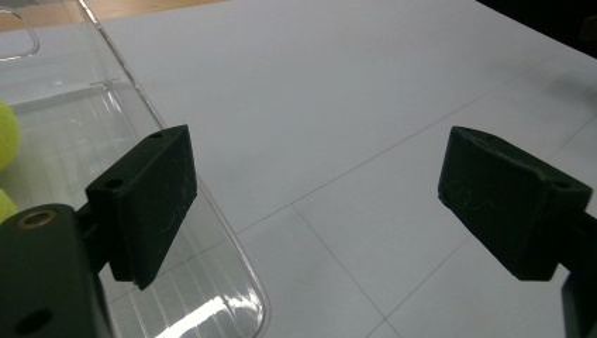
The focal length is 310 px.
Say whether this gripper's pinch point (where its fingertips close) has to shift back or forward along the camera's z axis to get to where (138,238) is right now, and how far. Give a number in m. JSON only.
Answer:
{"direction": "back", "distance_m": 0.039}

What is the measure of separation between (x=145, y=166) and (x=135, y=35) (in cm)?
30.4

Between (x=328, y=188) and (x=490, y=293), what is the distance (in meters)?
0.12

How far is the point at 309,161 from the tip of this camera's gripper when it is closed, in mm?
132

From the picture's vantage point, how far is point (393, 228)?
0.21 m

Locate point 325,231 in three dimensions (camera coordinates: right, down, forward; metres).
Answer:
(0.018, 0.041, 0.202)

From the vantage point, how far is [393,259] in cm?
19.8

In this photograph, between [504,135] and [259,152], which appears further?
[504,135]

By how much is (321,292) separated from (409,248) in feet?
0.23

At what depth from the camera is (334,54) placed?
0.35 metres

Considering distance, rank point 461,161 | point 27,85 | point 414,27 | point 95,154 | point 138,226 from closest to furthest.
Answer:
point 138,226 → point 461,161 → point 95,154 → point 27,85 → point 414,27

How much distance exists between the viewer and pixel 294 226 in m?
0.20

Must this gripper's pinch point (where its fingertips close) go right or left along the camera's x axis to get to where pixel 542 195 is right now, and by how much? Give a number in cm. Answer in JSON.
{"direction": "right", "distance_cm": 4.8}

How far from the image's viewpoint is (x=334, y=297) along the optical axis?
176 millimetres

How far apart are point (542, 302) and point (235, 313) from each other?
0.639 feet

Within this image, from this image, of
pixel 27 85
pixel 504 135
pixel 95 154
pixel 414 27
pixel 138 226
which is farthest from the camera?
pixel 414 27

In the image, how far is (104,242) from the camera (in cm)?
6.8

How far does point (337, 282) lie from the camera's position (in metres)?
0.18

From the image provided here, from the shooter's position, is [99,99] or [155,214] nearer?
[155,214]

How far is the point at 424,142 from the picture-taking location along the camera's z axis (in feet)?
0.91

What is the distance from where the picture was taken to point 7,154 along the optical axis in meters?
0.18

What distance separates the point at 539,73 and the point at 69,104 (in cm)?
54.1

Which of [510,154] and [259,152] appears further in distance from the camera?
[259,152]

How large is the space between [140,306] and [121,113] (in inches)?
6.06

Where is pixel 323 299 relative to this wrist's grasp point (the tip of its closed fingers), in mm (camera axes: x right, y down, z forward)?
(9, 79, 67)

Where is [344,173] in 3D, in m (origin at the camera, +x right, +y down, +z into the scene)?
(0.036, 0.004, 0.238)

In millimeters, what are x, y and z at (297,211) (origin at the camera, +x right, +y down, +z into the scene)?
(0, 29, 209)
